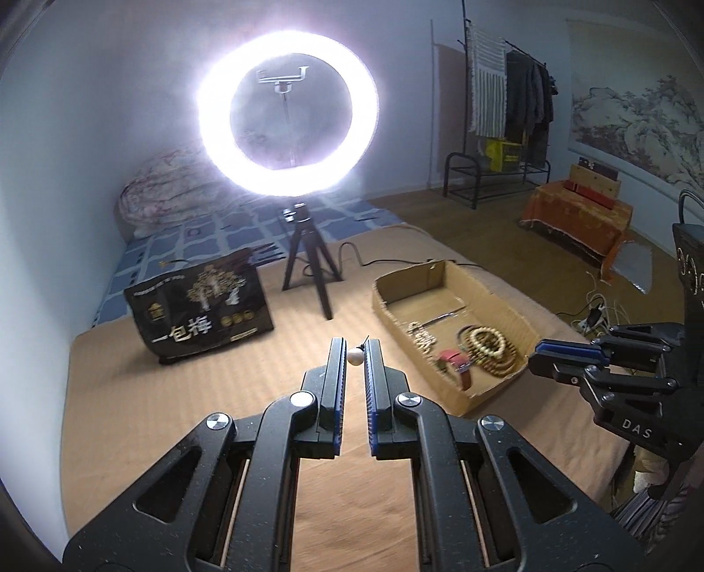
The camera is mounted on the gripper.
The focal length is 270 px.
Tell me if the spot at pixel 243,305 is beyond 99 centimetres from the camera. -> no
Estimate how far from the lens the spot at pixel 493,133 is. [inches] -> 68.1 inches
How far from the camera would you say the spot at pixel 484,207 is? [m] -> 1.826 metres
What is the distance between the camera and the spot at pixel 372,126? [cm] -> 37.3 centimetres
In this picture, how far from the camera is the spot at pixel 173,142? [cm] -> 104.9 centimetres
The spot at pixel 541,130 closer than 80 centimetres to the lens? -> no
